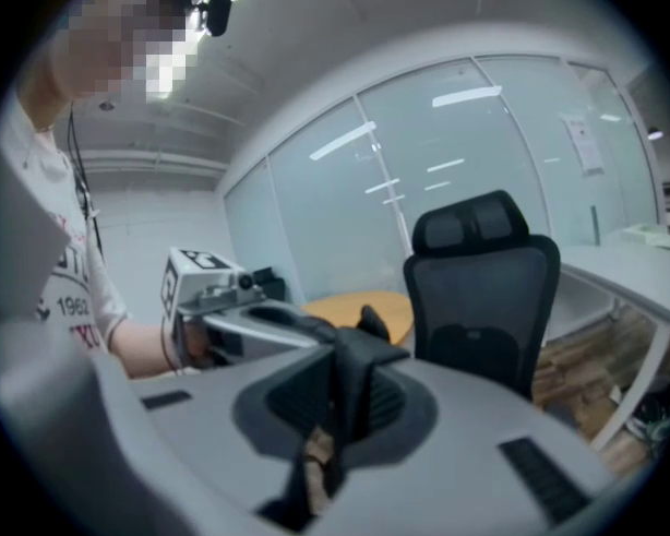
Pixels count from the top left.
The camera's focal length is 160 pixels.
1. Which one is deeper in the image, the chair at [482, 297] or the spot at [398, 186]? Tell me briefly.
Farther: the spot at [398, 186]
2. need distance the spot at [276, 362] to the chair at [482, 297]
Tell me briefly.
I get 60.6 cm.
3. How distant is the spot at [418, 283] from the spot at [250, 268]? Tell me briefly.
Estimated: 196.9 cm.
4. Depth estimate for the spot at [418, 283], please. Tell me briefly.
Approximately 58.6 cm.
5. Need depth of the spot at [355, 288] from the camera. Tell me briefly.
Around 134.6 cm.
